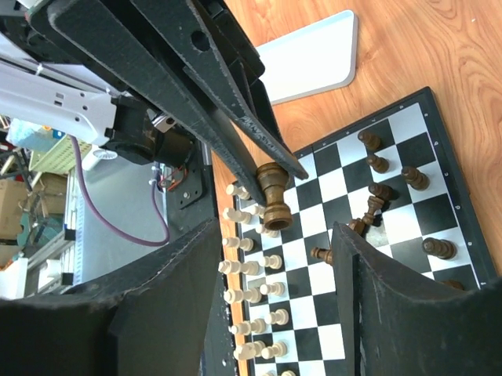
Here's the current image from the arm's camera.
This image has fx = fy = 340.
### Horizontal alignment with the board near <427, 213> requires moving which way, left or right?
right

### Please say distance from gripper finger tip until the turned dark brown chessman near <271, 175>. Use centimeters. No need to be exact. Spell it out.
three centimetres

### the depth at the board? Use centimeters. No need to be exact. Spell it out.
thirty centimetres

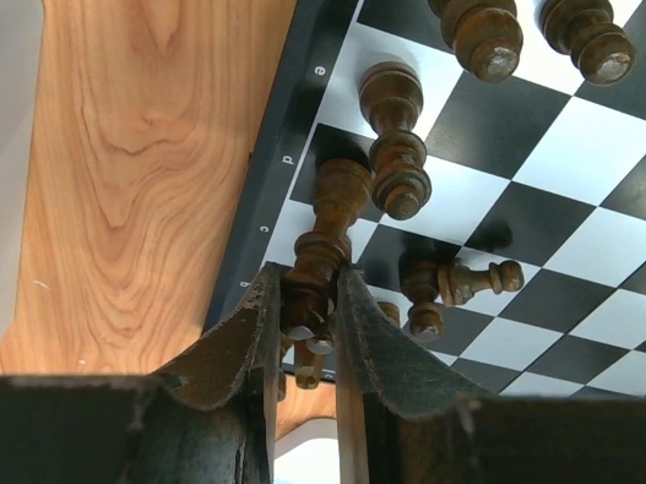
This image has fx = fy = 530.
### Horizontal alignment with the turned dark brown chessman near <582, 34> requires moving which way, left or right?
right

### Please say distance from gripper finger tip until the board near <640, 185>. Use centimeters. No need to be exact. Spell it out.
eleven centimetres

### the depth at the turned dark brown chessman near <582, 34>? Use centimeters. No need to be exact. Spell it out.
twelve centimetres

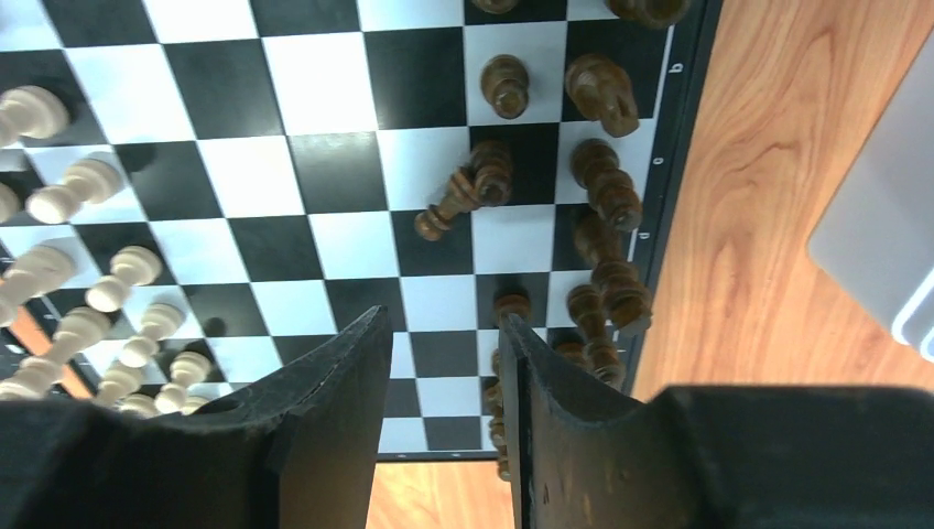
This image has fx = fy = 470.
### Horizontal alignment with the board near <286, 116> requires moving which way, left or right?
left

### the depth at the board? Use centimeters. No need to be exact. Spell it out.
sixteen centimetres

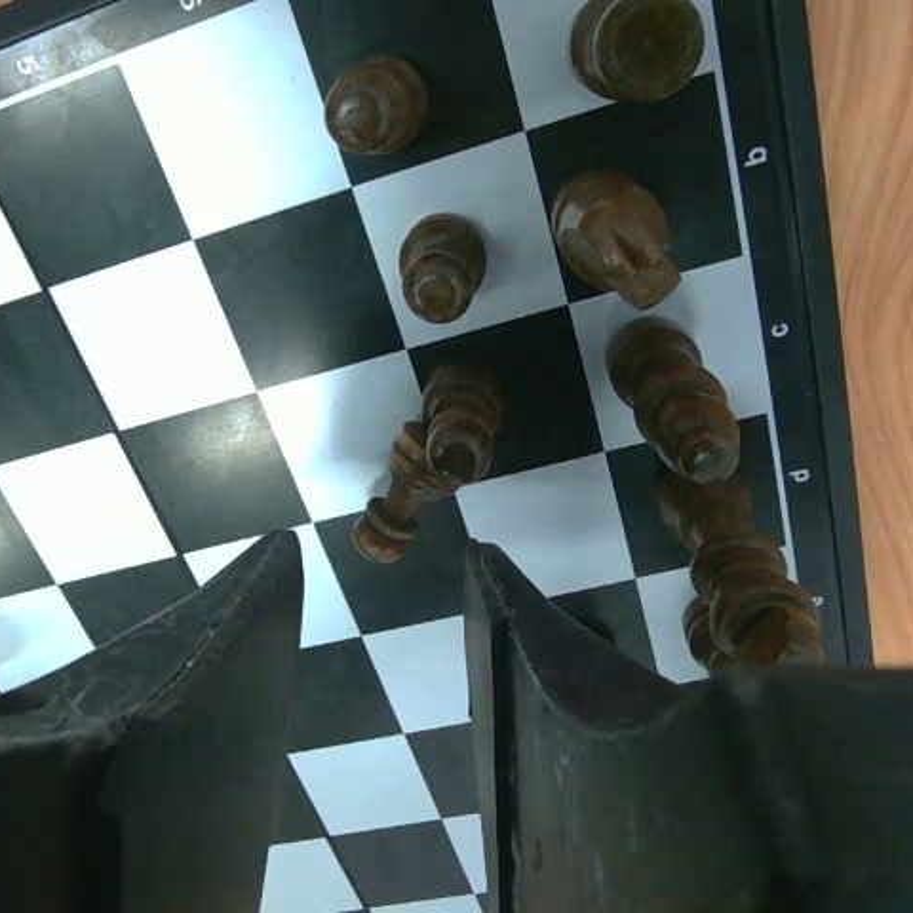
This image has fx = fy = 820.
### Horizontal alignment with the small dark pawn near <446, 252> requires moving which way, left or right?
right

### the depth at the small dark pawn near <446, 252>? Use centimeters. No need to be exact. Spell it out.
thirteen centimetres

